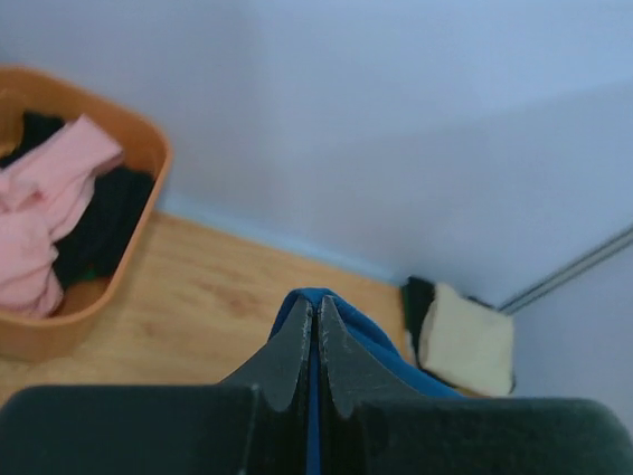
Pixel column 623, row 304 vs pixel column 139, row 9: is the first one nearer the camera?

no

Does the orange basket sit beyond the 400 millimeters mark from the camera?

yes

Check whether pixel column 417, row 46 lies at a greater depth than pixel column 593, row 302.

no

